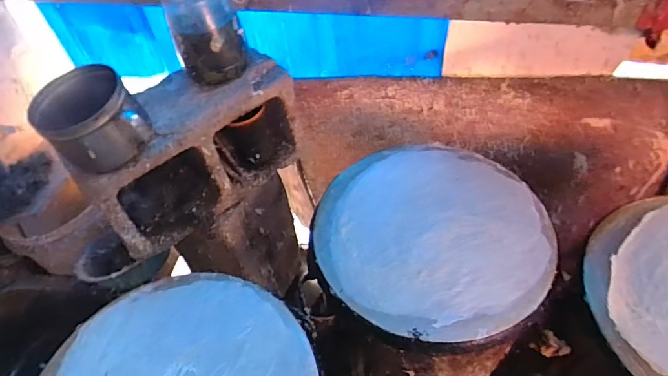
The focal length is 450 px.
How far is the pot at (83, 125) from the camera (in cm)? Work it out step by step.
Opposite edges: (57, 77), (124, 165)
Physical span: about 16.1 cm
Span in the image = sqrt((124 - 57)^2 + (165 - 77)^2) = 111 px
Distance from the camera = focal length * physical span / span in the image = 450 * 16.1 / 111 = 65.3 cm
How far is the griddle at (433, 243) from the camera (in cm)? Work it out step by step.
Opposite edges: (311, 243), (557, 243)
Physical span: about 39.9 cm
Span in the image = 557 - 311 = 246 px
Distance from the camera = focal length * physical span / span in the image = 450 * 39.9 / 246 = 73.0 cm
